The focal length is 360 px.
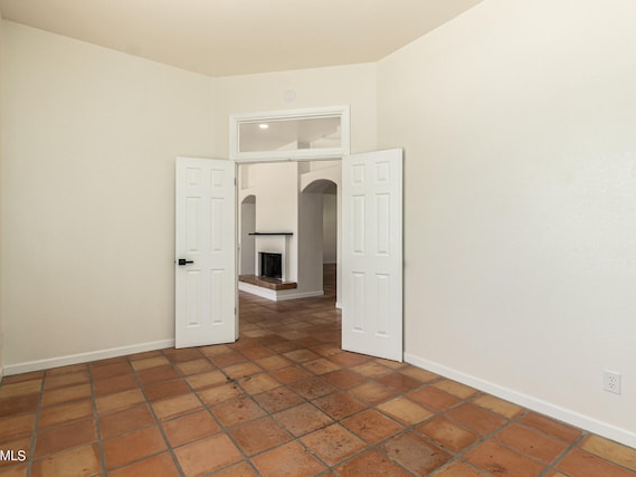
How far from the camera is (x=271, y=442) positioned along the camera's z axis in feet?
6.81

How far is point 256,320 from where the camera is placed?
5.03 metres

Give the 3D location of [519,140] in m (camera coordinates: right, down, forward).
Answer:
(1.43, -0.70, 2.60)

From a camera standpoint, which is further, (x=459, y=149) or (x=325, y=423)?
(x=459, y=149)

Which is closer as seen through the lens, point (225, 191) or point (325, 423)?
point (325, 423)

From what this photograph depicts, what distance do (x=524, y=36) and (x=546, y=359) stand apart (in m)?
2.25

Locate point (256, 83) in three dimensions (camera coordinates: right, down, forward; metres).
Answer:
(-0.69, -1.74, 3.97)

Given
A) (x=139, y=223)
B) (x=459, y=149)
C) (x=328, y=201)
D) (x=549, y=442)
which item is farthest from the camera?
(x=328, y=201)

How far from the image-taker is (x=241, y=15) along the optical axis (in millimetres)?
2929

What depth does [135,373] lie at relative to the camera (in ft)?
10.1

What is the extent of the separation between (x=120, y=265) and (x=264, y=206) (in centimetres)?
409

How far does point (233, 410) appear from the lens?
2454mm

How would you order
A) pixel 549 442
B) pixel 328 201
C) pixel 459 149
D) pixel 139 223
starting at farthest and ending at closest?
pixel 328 201 > pixel 139 223 > pixel 459 149 > pixel 549 442

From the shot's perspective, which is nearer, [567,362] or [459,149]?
[567,362]

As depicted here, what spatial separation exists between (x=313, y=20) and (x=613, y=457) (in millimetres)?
3618

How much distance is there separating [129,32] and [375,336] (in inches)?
144

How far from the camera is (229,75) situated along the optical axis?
399 centimetres

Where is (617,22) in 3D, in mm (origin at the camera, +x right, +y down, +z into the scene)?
(1753, -1266, 2159)

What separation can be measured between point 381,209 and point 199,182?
194cm

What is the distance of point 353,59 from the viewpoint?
12.1 ft

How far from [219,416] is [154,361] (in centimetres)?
134

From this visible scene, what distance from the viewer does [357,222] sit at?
3676 mm

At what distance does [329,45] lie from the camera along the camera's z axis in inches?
134
